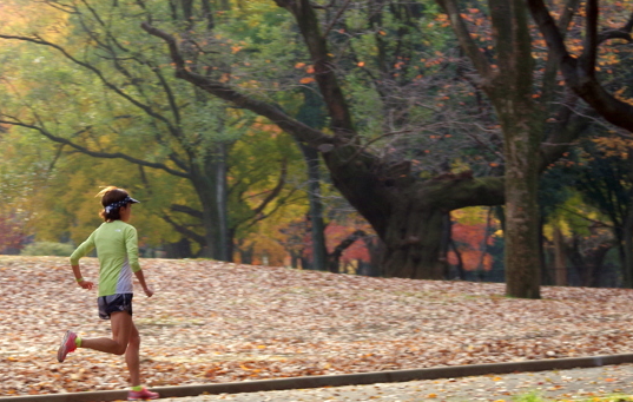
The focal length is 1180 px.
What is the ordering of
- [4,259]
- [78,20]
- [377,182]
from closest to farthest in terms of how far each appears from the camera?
[4,259] < [377,182] < [78,20]

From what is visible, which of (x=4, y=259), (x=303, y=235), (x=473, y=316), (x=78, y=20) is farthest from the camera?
(x=303, y=235)

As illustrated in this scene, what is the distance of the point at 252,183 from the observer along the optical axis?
4038cm

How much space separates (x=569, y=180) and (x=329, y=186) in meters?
7.58

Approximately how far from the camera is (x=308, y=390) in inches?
451

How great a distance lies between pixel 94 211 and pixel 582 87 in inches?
1371

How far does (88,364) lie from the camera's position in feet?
42.9

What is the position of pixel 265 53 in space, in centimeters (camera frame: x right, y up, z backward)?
(-136, 394, -3151)

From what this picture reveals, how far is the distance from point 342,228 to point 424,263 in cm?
1784

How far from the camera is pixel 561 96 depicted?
91.3 feet

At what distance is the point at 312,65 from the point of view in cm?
2777

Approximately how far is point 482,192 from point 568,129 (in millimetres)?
2541

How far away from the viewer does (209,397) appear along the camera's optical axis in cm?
1092

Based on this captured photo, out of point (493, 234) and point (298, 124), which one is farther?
point (493, 234)

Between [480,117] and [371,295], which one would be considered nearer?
[371,295]

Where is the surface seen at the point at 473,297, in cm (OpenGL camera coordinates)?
(289, -178, -2191)

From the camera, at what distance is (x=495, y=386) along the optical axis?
11.5m

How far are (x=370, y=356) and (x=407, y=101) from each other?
47.2 ft

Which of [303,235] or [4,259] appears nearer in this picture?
[4,259]

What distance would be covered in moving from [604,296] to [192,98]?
14989mm

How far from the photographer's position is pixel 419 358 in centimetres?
1345

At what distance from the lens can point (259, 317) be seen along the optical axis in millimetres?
19099

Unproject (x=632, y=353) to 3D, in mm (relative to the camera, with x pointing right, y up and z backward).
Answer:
(3537, -1702, -13396)
